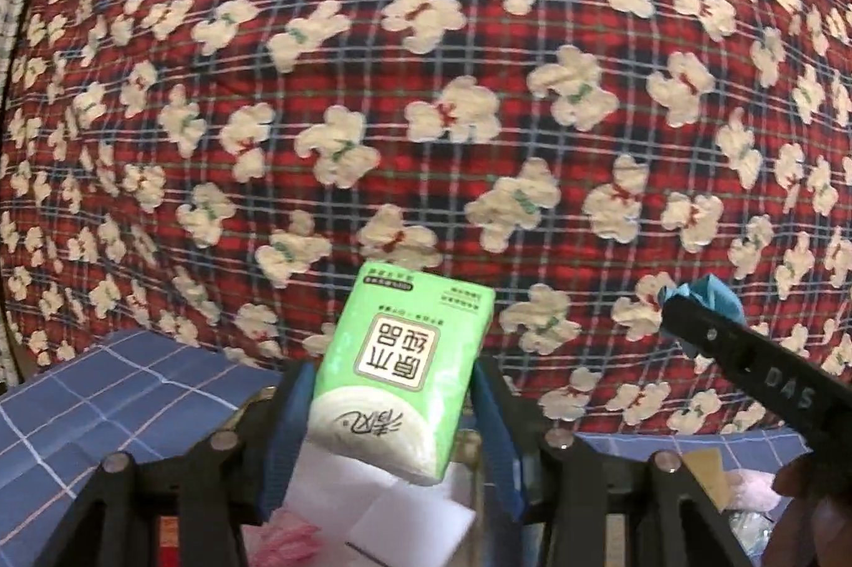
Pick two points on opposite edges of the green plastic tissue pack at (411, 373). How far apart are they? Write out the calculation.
Actual size ~ 4.5 cm
Endpoints: (328, 348), (466, 390)
Size in the image = sqrt((466 - 328)**2 + (390 - 348)**2) = 144 px
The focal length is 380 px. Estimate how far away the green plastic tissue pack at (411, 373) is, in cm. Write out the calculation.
Distance from the camera = focal length * actual size / size in the image = 380 * 4.5 / 144 = 11.9 cm
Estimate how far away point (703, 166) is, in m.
0.258
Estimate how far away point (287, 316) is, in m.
0.383
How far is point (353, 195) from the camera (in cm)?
32.5
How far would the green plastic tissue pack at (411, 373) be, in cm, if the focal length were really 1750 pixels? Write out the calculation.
Distance from the camera = focal length * actual size / size in the image = 1750 * 4.5 / 144 = 54.7 cm
